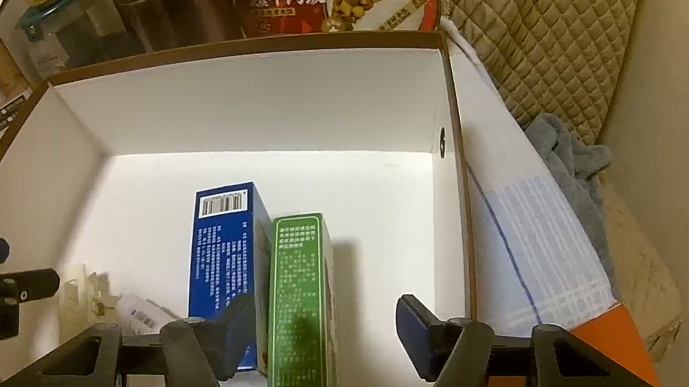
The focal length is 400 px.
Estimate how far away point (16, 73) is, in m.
0.31
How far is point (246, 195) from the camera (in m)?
0.24
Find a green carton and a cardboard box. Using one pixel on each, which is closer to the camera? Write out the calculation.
Green carton: pixel (301, 359), depth: about 19.1 cm
Cardboard box: pixel (233, 232), depth: about 22.9 cm
Compare the depths: 19.1 < 22.9
Answer: green carton
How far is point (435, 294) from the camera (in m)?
0.25
